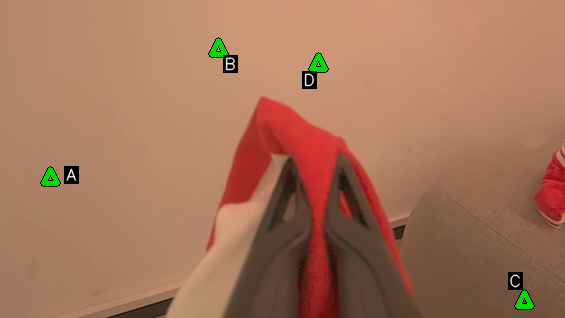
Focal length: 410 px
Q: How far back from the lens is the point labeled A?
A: The point labeled A is at a depth of 64.9 cm.
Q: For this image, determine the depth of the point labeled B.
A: The point labeled B sits 65.7 cm from the camera.
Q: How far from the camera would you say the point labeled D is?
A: The point labeled D has a depth from the camera of 73.4 cm.
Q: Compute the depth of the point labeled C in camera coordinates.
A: The point labeled C is at a depth of 50.6 cm.
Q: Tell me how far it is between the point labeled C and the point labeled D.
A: The straight-line distance between the point labeled C and the point labeled D is 48.7 cm.
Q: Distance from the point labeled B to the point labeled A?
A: Taking depth into account, the point labeled A and the point labeled B are 32.8 cm apart.
